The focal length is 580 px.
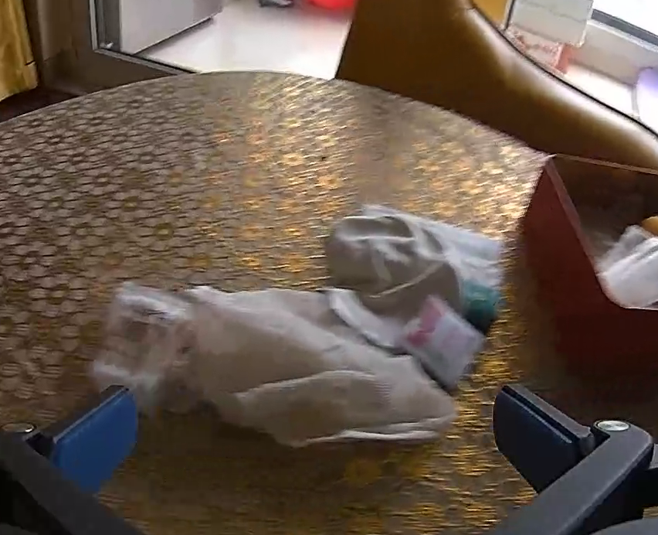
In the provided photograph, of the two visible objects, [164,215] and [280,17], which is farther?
[280,17]

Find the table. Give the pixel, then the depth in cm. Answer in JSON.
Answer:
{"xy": [12, 241], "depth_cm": 41.0}

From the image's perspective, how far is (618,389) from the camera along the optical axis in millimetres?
379

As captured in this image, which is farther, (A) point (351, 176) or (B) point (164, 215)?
(A) point (351, 176)

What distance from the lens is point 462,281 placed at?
39.9cm

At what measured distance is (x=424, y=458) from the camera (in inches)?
12.86

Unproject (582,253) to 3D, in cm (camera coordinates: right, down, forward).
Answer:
(18.5, -0.9, 39.3)

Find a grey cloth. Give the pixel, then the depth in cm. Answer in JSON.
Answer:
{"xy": [391, 256], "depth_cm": 38.7}

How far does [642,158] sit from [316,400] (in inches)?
28.67

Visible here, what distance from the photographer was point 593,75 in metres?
2.26

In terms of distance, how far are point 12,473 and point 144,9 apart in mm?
1962

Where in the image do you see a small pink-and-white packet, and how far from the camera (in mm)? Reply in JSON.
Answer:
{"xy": [441, 337], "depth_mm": 372}

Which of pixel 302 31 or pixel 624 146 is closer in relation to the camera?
pixel 624 146

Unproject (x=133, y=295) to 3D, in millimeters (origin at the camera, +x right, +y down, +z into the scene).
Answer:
(-126, 19, 361)

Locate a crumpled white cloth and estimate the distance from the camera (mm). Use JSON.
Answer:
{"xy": [313, 369], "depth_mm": 317}

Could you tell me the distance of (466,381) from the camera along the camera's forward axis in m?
0.37

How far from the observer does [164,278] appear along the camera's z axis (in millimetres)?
407

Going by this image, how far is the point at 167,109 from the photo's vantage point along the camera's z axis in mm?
574

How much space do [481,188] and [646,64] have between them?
7.431 feet

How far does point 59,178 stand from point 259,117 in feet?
0.70

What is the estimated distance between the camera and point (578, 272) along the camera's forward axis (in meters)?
0.40
